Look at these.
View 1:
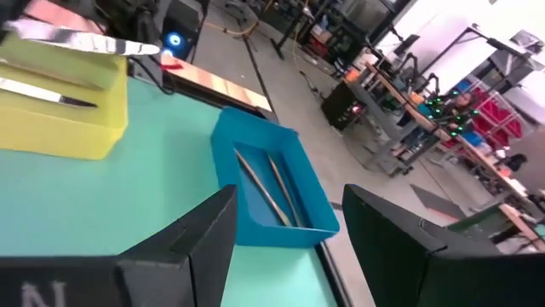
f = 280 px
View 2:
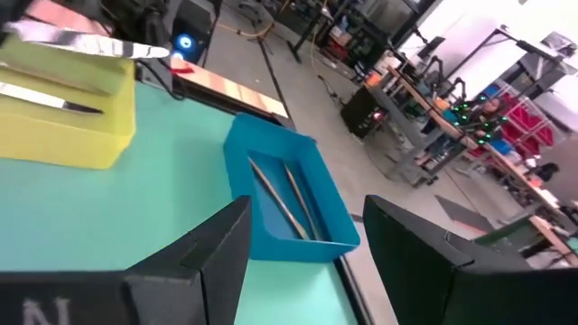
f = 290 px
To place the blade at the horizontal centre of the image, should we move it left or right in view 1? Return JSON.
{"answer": "right"}

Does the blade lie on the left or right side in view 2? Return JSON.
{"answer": "left"}

